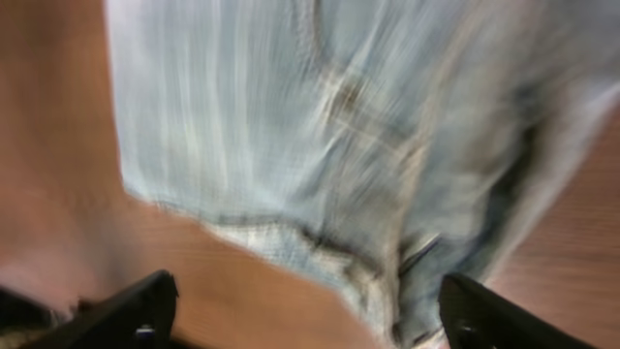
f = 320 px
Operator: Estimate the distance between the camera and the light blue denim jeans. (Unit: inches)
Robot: Approximately 8.0 in
